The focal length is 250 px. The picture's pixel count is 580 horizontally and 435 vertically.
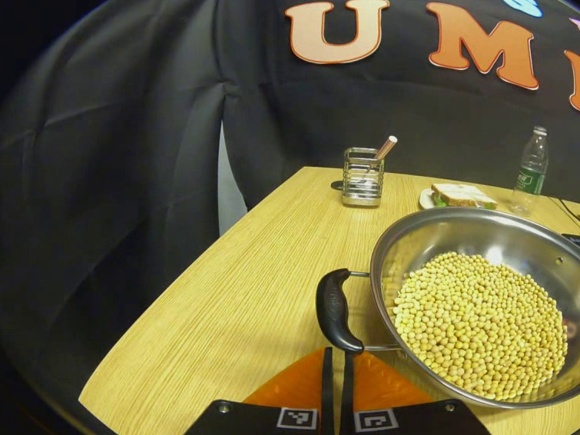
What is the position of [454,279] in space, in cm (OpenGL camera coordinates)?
(18.2, -7.9, -22.2)

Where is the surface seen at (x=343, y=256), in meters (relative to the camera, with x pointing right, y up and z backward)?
(0.065, -0.055, -0.296)

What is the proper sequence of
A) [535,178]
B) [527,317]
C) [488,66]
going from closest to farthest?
[527,317] → [535,178] → [488,66]

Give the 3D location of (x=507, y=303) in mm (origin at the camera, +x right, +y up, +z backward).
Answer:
(229, -105, -171)

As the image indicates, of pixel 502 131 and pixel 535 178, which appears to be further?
pixel 502 131

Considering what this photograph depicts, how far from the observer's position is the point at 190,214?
0.682 metres

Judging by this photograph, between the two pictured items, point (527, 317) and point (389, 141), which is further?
point (389, 141)

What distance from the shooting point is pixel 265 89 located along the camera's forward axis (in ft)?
2.349

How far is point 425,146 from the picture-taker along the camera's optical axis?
61.7 cm

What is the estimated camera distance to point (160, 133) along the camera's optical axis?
56.0 centimetres

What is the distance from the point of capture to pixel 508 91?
39.2 centimetres

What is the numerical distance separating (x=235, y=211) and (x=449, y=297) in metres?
0.732

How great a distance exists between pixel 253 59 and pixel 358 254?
763 mm

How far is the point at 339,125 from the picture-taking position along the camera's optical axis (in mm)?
699

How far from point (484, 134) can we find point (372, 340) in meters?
0.713

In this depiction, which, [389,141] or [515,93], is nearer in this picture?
[389,141]

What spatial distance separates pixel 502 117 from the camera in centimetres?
44.9

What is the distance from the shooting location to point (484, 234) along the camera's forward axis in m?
0.249

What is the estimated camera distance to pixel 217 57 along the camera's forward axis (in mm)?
618

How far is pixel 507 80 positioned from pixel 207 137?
90.3 centimetres

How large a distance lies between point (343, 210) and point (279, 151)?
19.59 inches

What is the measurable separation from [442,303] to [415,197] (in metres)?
0.315

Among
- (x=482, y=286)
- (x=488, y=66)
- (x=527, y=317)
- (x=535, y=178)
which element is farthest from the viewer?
(x=488, y=66)
